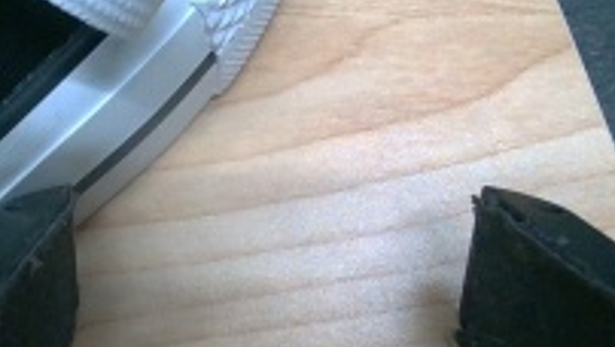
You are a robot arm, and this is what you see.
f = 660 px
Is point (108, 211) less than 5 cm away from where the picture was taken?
Nope
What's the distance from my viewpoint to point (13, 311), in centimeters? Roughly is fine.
I'd estimate 6 cm.
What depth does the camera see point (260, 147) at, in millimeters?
124 mm or so.
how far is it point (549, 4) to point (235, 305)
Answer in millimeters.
Approximately 97 mm.
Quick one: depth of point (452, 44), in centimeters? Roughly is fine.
The camera is 14 cm from point (452, 44).
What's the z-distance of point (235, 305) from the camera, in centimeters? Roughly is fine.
It's about 11 cm away.
